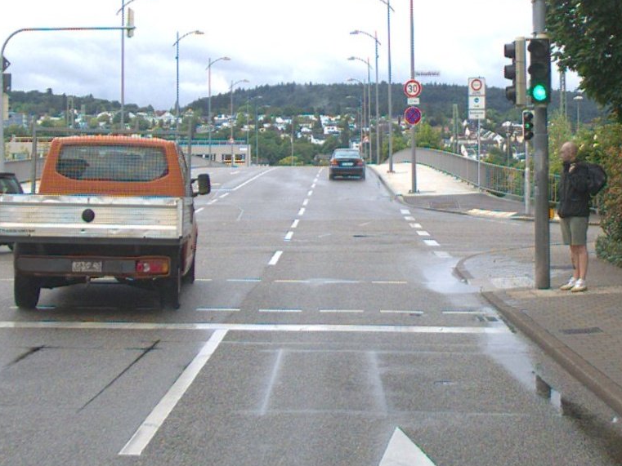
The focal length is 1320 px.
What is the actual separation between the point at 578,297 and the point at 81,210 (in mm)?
5904

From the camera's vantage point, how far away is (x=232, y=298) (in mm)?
16263

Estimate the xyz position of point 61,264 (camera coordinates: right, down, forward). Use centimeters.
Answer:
(-254, 31, 1367)

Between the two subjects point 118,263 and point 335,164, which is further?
point 335,164

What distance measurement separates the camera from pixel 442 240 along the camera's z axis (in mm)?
28968

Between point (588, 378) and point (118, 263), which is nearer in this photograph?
point (588, 378)

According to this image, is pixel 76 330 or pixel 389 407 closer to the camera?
pixel 389 407

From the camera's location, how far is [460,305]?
51.7ft

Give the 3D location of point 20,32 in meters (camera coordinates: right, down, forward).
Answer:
(-9.42, -6.24, 43.13)

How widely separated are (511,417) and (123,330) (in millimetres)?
5433

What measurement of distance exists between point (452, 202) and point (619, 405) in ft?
112

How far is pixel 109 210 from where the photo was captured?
45.7ft

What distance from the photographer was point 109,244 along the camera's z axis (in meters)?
13.9

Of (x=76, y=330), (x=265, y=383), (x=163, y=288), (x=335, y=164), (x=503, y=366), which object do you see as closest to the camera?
(x=265, y=383)

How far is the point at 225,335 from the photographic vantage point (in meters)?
12.8

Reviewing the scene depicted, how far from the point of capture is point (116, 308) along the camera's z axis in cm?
1519

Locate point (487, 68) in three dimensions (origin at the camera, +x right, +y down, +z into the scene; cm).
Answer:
(615, -547, 4553)

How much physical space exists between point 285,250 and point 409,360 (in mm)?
14336

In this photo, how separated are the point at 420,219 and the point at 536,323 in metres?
22.8

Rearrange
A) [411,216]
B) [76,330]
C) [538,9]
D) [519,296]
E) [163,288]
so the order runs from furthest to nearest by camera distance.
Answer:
[411,216], [538,9], [519,296], [163,288], [76,330]

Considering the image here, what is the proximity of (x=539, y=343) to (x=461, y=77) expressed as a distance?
112 ft

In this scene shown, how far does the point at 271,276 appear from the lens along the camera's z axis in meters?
19.8

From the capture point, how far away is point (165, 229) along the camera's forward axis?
13.9 metres
